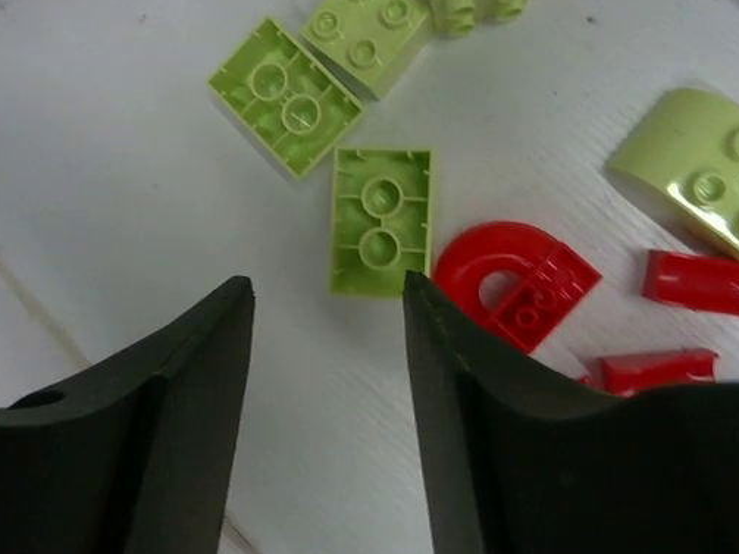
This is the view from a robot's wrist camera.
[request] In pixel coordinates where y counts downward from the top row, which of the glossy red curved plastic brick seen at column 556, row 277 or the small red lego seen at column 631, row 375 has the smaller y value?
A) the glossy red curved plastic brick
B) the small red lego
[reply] A
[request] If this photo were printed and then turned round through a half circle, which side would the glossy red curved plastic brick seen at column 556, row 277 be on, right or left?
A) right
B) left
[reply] B
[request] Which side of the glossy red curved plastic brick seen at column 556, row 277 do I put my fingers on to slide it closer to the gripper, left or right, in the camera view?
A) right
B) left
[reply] A
